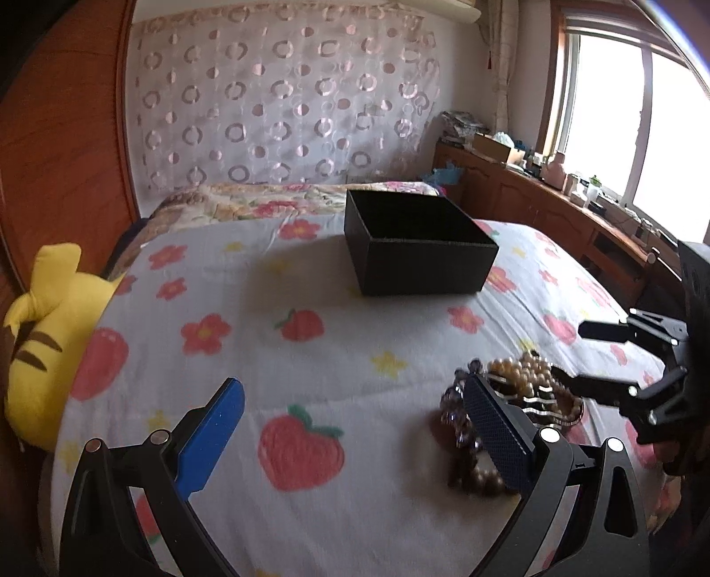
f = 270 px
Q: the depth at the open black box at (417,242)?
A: 0.21 m
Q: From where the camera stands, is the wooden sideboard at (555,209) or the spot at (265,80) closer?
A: the wooden sideboard at (555,209)
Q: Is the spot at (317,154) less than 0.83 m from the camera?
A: no
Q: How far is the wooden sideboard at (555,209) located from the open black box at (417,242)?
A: 1.42 m
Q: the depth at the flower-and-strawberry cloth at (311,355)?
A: 0.19 m
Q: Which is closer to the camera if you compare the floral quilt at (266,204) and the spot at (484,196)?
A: the floral quilt at (266,204)
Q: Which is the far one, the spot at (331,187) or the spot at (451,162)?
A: the spot at (451,162)
